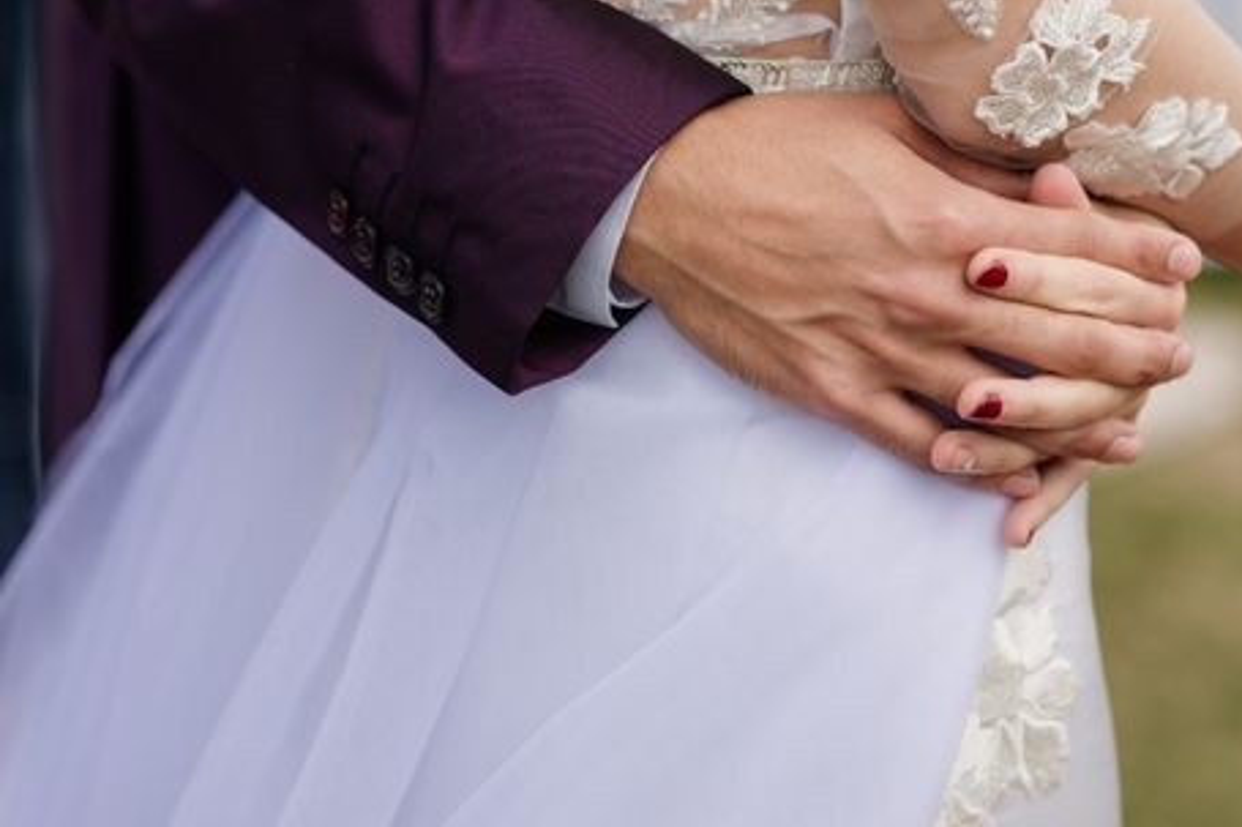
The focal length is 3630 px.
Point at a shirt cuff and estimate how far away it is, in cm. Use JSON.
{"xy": [599, 266], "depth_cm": 117.9}
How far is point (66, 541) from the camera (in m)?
1.37
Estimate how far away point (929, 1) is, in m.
1.14
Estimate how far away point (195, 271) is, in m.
1.41
